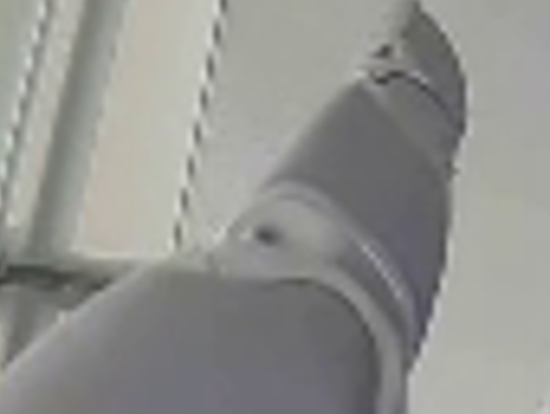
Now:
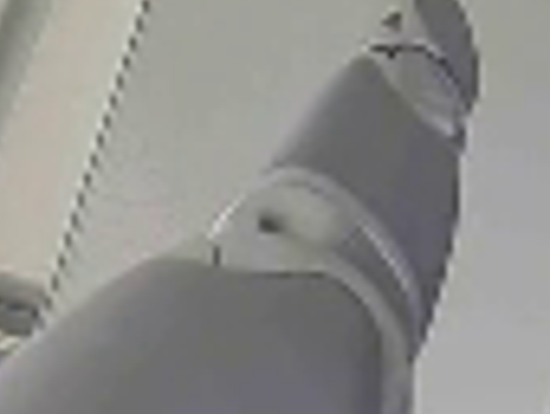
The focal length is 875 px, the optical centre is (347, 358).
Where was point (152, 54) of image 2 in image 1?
[248, 8]
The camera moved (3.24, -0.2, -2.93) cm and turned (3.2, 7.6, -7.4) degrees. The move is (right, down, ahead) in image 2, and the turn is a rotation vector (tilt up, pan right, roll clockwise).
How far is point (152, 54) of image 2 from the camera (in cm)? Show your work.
Match in image 1: (248, 8)
Lens distortion: too large to triangulate
Depth ≈ 125.6 cm
